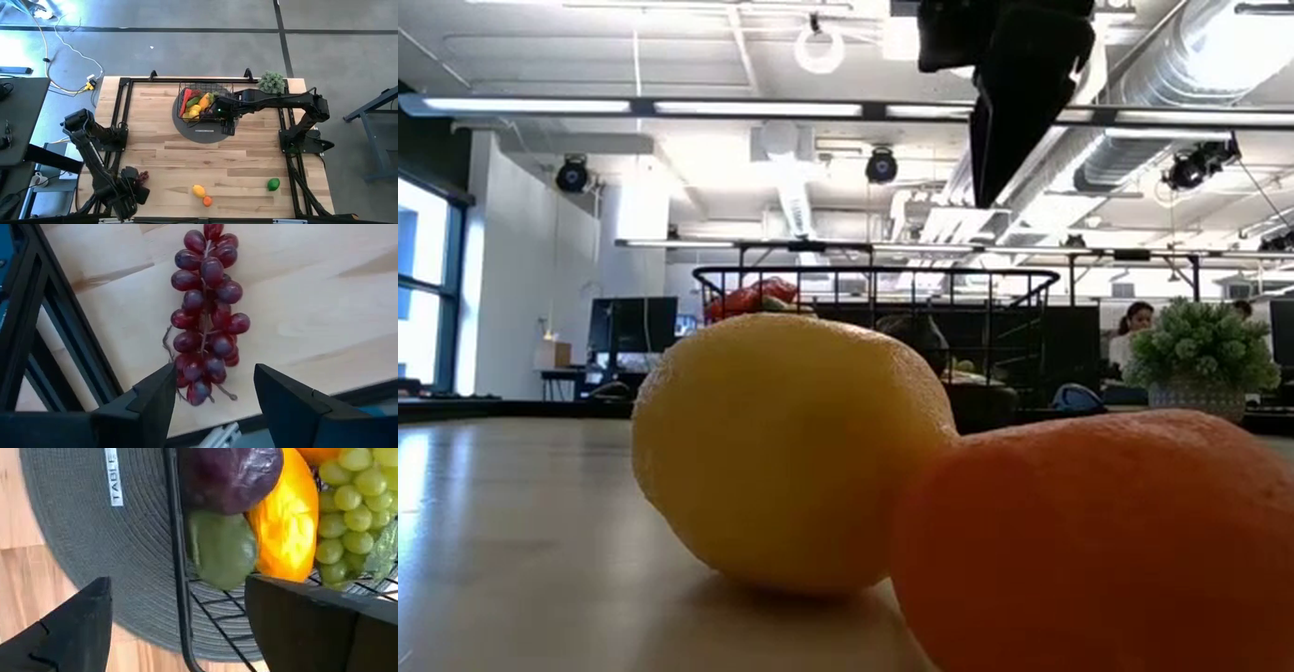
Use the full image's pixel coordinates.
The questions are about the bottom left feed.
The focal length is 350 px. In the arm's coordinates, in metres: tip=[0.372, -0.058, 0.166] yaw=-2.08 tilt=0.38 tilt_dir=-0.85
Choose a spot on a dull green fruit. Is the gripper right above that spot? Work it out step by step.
Dull green fruit: pixel (221, 546)
Where the gripper would land: (133, 553)
Gap right in the picture ≈ 0.058 m
Gap up in the picture ≈ 0.007 m
Picture right, in the arm's axes = (cos(yaw), sin(yaw)) = (cos(-2.08), sin(-2.08)) = (-0.487, -0.873)
Picture up, in the arm's axes = (-sin(yaw), cos(yaw)) = (0.873, -0.487)
Move = gap right * picture right + gap up * picture up = 0.058 * (-0.487, -0.873) + 0.007 * (0.873, -0.487) = (-0.022, -0.054) m
Target = tip + move = (0.372, -0.058) + (-0.022, -0.054) = (0.350, -0.112) m
Length of the move = sqrt((-0.022)^2 + (-0.054)^2) = 0.058 m
Lined up (within 0.02 m)? 0.058 >= 0.02, so no
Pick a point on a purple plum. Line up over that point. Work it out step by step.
Purple plum: pixel (234, 455)
Where the gripper would land: (133, 553)
Gap right in the picture ≈ 0.047 m
Gap up in the picture ≈ 0.059 m
Picture right, in the arm's axes = (cos(yaw), sin(yaw)) = (cos(-2.08), sin(-2.08)) = (-0.487, -0.873)
Picture up, in the arm's axes = (-sin(yaw), cos(yaw)) = (0.873, -0.487)
Move = gap right * picture right + gap up * picture up = 0.047 * (-0.487, -0.873) + 0.059 * (0.873, -0.487) = (0.029, -0.070) m
Target = tip + move = (0.372, -0.058) + (0.029, -0.070) = (0.401, -0.128) m
Length of the move = sqrt(0.029^2 + (-0.070)^2) = 0.076 m
Lined up already (within 0.02 m)? 0.076 >= 0.02, so no
